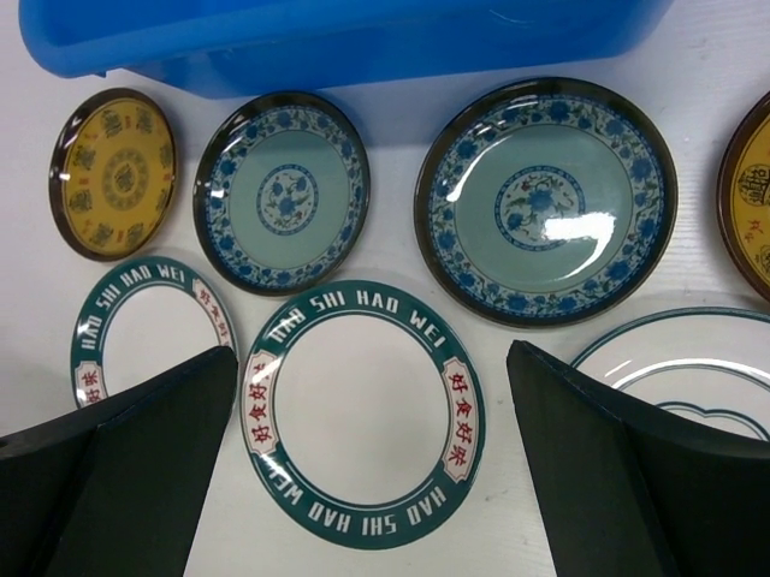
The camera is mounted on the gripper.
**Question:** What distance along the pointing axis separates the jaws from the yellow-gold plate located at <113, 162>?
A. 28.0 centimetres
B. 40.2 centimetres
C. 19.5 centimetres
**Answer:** A.

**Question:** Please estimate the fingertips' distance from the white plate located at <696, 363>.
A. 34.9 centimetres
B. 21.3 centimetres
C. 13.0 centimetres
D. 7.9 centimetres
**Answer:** B.

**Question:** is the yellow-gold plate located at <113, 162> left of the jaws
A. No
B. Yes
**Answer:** B.

